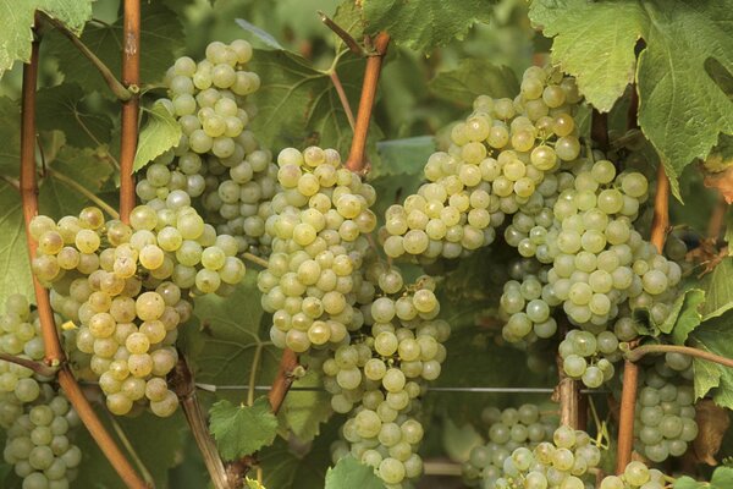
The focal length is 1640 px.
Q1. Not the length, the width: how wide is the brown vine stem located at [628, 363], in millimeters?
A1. 8 mm

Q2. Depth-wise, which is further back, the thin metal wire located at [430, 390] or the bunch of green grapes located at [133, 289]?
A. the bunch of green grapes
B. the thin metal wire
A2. B.

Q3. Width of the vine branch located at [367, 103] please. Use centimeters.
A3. 0.8 cm

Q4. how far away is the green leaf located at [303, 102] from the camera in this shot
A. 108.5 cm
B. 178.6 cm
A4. A.

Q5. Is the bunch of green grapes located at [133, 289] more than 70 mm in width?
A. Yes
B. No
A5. A.

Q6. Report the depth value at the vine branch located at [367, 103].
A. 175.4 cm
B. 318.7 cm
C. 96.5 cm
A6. C.

